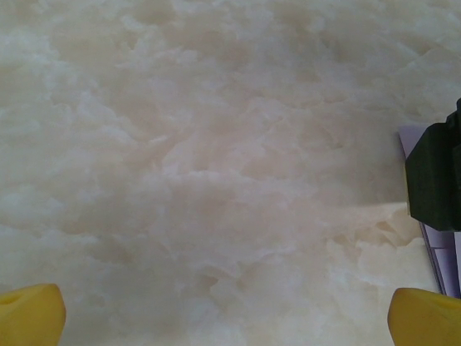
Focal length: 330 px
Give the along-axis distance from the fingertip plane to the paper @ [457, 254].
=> Along where the gripper points, the separation between its tips and the paper @ [457, 254] is 0.118 meters.
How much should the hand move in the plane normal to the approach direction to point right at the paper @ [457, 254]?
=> To center the paper @ [457, 254] on the tool axis, the gripper moves 0.166 meters right and 0.075 meters down.
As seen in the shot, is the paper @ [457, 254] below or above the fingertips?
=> In the shot, the paper @ [457, 254] is above the fingertips.
